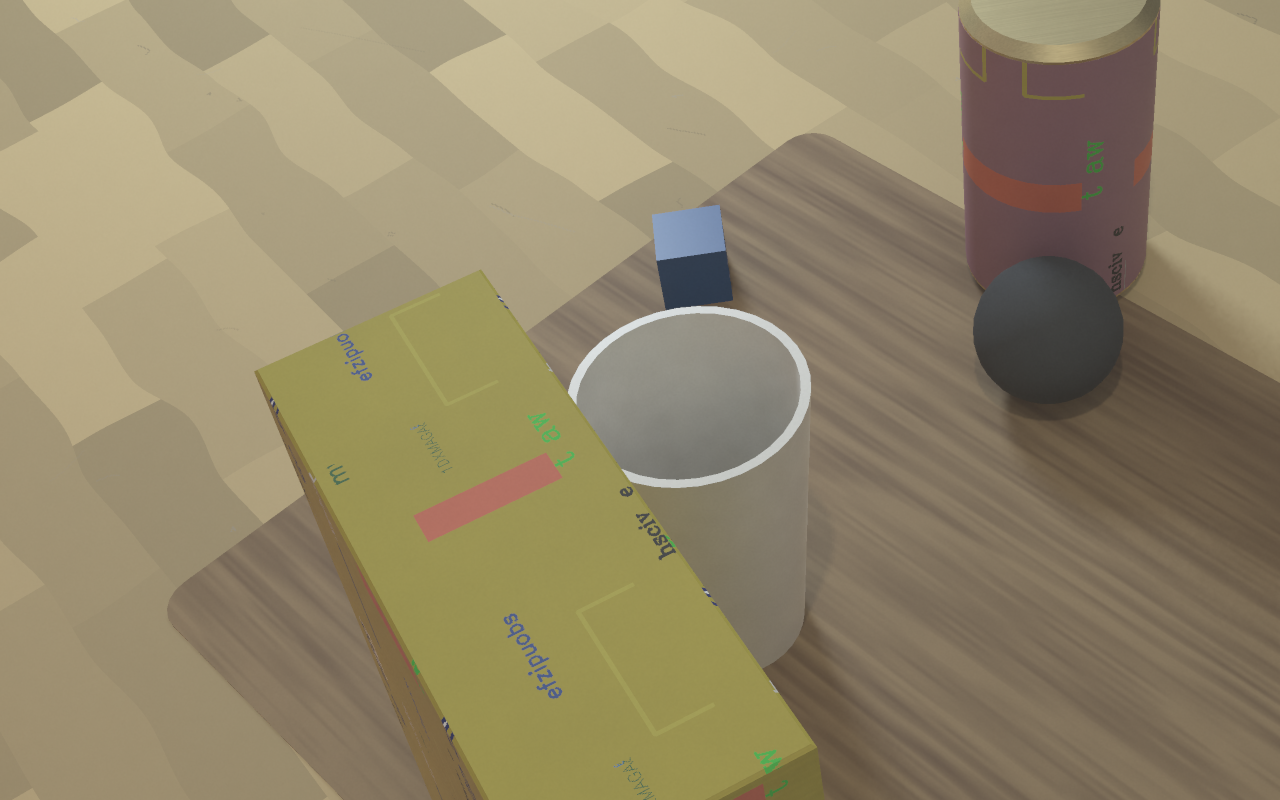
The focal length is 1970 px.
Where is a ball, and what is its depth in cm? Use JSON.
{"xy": [1048, 330], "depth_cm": 65.6}
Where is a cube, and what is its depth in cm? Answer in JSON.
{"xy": [692, 257], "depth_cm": 73.3}
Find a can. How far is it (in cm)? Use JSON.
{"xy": [1057, 132], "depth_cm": 65.5}
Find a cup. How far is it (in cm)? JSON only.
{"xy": [708, 423], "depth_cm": 62.4}
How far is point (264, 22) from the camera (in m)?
0.92
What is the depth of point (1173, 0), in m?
0.84
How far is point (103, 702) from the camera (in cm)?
66.3
